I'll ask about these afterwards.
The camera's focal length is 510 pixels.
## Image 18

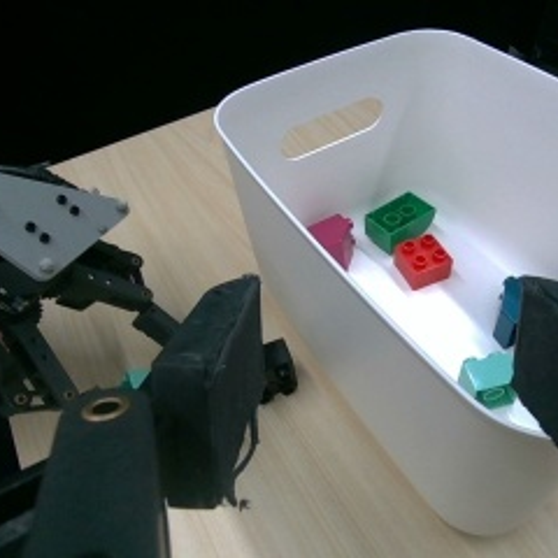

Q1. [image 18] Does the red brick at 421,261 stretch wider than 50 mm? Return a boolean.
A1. False

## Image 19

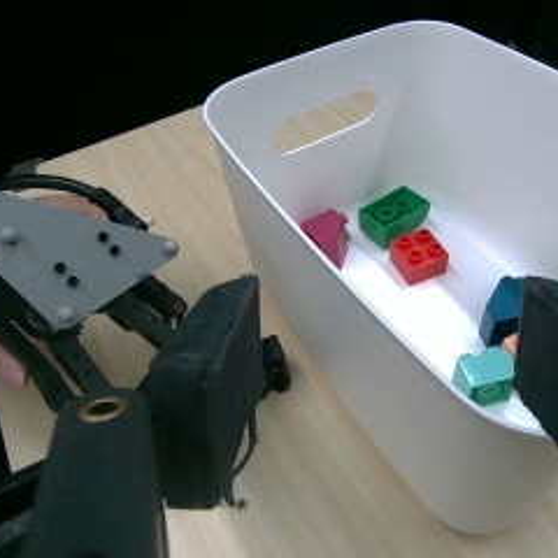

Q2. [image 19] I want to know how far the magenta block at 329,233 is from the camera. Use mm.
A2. 366 mm

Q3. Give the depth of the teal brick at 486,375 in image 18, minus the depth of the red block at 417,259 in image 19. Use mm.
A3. -64 mm

